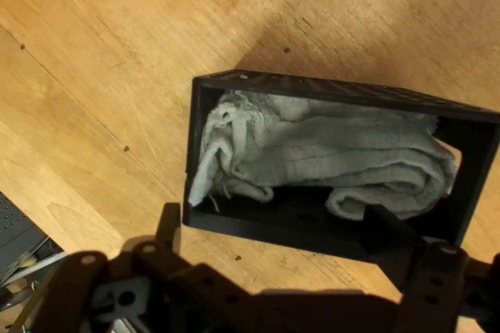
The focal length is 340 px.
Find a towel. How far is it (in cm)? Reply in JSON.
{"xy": [327, 148], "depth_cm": 19.6}
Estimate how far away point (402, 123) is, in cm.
18.8
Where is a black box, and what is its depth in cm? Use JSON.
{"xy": [262, 226], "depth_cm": 17.4}
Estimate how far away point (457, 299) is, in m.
0.085
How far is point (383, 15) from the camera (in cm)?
25.0
